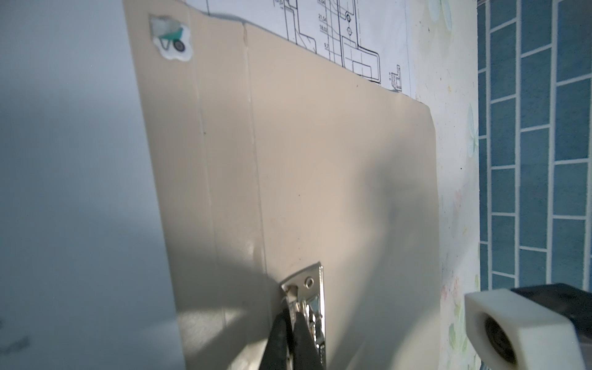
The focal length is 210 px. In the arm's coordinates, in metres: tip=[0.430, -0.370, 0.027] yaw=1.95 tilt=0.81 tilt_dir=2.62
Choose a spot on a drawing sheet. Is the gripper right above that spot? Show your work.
Drawing sheet: pixel (352, 31)
Spot straight below the gripper: (271, 310)
Error right in the picture ≈ 0.056 m
Error up in the picture ≈ 0.151 m
Picture right, in the arm's axes = (cos(yaw), sin(yaw)) = (cos(1.95), sin(1.95)) = (-0.370, 0.929)
Picture up, in the arm's axes = (-sin(yaw), cos(yaw)) = (-0.929, -0.370)
Move = error right * picture right + error up * picture up = 0.056 * (-0.370, 0.929) + 0.151 * (-0.929, -0.370) = (-0.161, -0.004) m
Goal = tip + move = (0.430, -0.370) + (-0.161, -0.004) = (0.269, -0.374) m
Distance to move = sqrt((-0.161)^2 + (-0.004)^2) = 0.161 m
Lined up (within 0.02 m)? 0.161 >= 0.02, so no
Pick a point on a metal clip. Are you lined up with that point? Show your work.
Metal clip: pixel (312, 288)
Spot straight below the gripper: (271, 310)
Error right in the picture ≈ 0.025 m
Error up in the picture ≈ 0.005 m
Picture right, in the arm's axes = (cos(yaw), sin(yaw)) = (cos(1.95), sin(1.95)) = (-0.370, 0.929)
Picture up, in the arm's axes = (-sin(yaw), cos(yaw)) = (-0.929, -0.370)
Move = error right * picture right + error up * picture up = 0.025 * (-0.370, 0.929) + 0.005 * (-0.929, -0.370) = (-0.014, 0.021) m
Goal = tip + move = (0.430, -0.370) + (-0.014, 0.021) = (0.416, -0.349) m
Distance to move = sqrt((-0.014)^2 + 0.021^2) = 0.025 m
Lined up (within 0.02 m)? 0.025 >= 0.02, so no
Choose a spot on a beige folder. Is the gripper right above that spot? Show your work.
Beige folder: pixel (320, 160)
Spot straight below the gripper: (271, 310)
Error right in the picture ≈ 0.026 m
Error up in the picture ≈ 0.071 m
Picture right, in the arm's axes = (cos(yaw), sin(yaw)) = (cos(1.95), sin(1.95)) = (-0.370, 0.929)
Picture up, in the arm's axes = (-sin(yaw), cos(yaw)) = (-0.929, -0.370)
Move = error right * picture right + error up * picture up = 0.026 * (-0.370, 0.929) + 0.071 * (-0.929, -0.370) = (-0.076, -0.002) m
Goal = tip + move = (0.430, -0.370) + (-0.076, -0.002) = (0.354, -0.372) m
Distance to move = sqrt((-0.076)^2 + (-0.002)^2) = 0.076 m
Lined up (within 0.02 m)? 0.076 >= 0.02, so no
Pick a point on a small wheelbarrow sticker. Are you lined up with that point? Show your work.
Small wheelbarrow sticker: pixel (171, 39)
Spot straight below the gripper: (271, 310)
Error right in the picture ≈ -0.045 m
Error up in the picture ≈ 0.102 m
Picture right, in the arm's axes = (cos(yaw), sin(yaw)) = (cos(1.95), sin(1.95)) = (-0.370, 0.929)
Picture up, in the arm's axes = (-sin(yaw), cos(yaw)) = (-0.929, -0.370)
Move = error right * picture right + error up * picture up = -0.045 * (-0.370, 0.929) + 0.102 * (-0.929, -0.370) = (-0.078, -0.080) m
Goal = tip + move = (0.430, -0.370) + (-0.078, -0.080) = (0.352, -0.450) m
Distance to move = sqrt((-0.078)^2 + (-0.080)^2) = 0.112 m
Lined up (within 0.02 m)? 0.112 >= 0.02, so no
